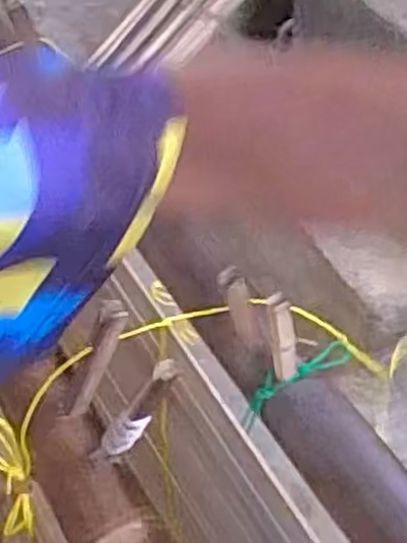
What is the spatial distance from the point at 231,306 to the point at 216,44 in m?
1.31

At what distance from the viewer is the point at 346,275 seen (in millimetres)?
1320

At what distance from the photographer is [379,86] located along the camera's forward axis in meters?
1.65

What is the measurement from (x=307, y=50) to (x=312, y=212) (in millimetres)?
421

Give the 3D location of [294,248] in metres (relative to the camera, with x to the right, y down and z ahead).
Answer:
(0.164, -0.043, 1.328)

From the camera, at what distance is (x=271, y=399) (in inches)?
18.66

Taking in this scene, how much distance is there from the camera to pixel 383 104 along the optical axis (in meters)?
1.68

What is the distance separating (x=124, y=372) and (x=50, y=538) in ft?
2.52

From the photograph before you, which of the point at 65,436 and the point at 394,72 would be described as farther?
the point at 394,72

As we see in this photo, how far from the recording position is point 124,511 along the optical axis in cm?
41.0

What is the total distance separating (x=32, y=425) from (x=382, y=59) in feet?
4.62

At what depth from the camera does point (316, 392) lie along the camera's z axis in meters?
0.47

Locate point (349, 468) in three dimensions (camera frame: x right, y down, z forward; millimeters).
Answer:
(89, 119, 461)

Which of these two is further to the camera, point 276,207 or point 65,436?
point 276,207

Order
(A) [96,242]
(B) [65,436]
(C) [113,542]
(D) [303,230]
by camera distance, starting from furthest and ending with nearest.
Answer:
(D) [303,230] → (B) [65,436] → (C) [113,542] → (A) [96,242]

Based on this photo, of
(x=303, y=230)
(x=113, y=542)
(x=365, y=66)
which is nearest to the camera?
(x=113, y=542)

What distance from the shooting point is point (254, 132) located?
69.22 inches

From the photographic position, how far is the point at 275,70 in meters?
1.72

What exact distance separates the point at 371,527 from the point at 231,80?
1.39m

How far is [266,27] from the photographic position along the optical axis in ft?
5.44

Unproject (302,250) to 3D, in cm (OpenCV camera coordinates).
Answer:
(17.7, -3.9, 131.7)

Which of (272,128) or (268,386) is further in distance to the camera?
(272,128)

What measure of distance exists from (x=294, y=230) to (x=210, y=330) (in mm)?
844
